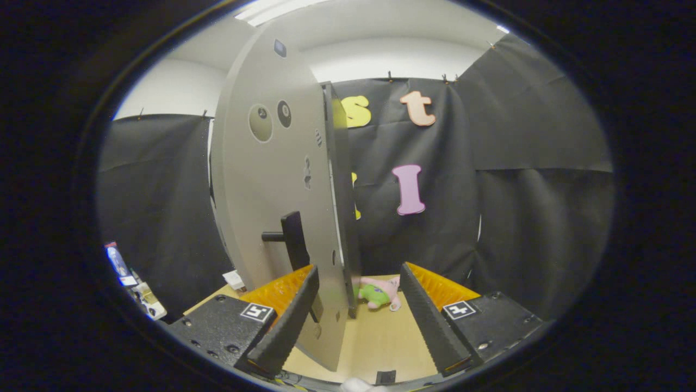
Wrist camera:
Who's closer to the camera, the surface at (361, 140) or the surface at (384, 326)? surface at (384, 326)
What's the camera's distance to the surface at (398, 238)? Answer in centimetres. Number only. 93.8
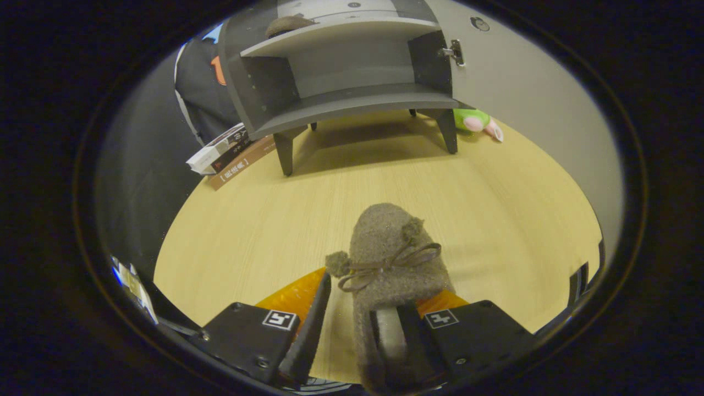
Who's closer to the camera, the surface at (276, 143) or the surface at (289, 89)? surface at (276, 143)
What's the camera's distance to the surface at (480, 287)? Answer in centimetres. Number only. 12.5
